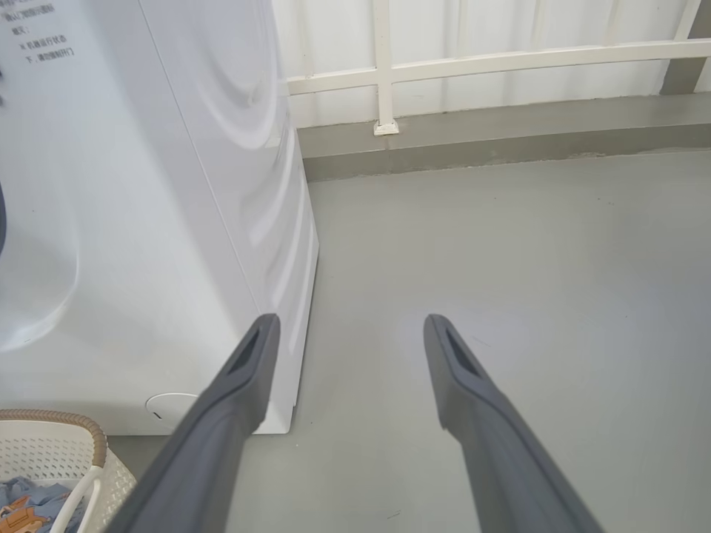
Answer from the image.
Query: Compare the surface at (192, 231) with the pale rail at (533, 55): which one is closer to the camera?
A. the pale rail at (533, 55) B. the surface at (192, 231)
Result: B. the surface at (192, 231)
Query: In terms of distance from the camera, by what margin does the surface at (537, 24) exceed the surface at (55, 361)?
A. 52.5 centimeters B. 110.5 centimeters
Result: A. 52.5 centimeters
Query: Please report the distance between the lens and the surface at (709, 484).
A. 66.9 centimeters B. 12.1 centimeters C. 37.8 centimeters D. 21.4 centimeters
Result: C. 37.8 centimeters
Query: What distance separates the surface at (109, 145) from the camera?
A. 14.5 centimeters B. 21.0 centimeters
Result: B. 21.0 centimeters
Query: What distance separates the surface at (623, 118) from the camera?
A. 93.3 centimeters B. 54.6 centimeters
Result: A. 93.3 centimeters
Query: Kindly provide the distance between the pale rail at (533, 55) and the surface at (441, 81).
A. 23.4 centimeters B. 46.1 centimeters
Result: A. 23.4 centimeters
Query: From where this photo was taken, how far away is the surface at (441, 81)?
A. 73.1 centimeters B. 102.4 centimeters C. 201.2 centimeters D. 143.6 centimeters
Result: B. 102.4 centimeters
